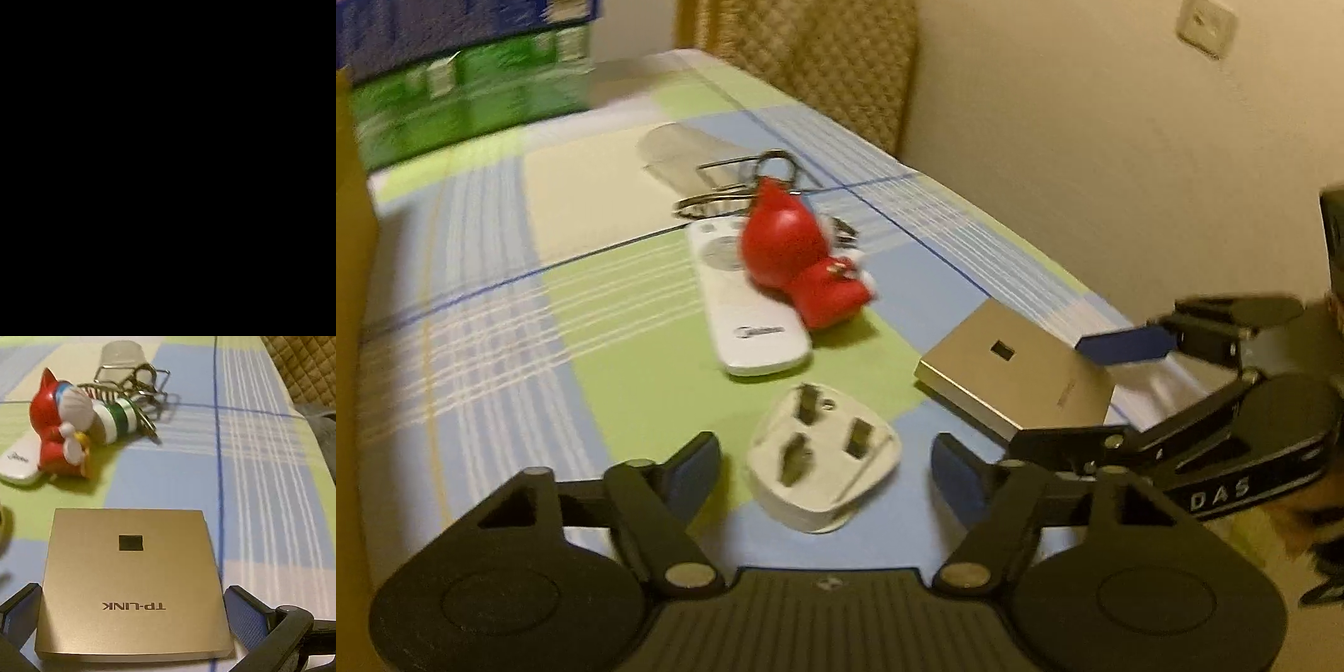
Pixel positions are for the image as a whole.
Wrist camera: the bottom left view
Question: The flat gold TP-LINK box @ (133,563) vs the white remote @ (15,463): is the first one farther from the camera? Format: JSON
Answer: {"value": false}

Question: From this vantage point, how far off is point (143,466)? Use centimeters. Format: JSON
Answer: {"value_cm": 24.8}

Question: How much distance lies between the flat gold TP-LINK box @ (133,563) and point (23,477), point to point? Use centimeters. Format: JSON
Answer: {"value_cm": 11.8}

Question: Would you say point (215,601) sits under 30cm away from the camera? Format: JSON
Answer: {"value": true}

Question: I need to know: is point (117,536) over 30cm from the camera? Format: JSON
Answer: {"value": false}

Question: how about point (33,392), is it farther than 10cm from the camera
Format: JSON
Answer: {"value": true}

